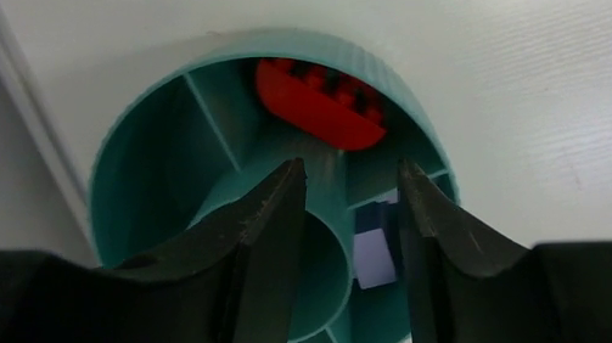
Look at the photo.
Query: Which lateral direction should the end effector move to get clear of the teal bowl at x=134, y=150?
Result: Right.
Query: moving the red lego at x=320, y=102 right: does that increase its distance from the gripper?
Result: No.
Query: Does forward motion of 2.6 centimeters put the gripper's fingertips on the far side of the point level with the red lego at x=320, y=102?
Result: No.
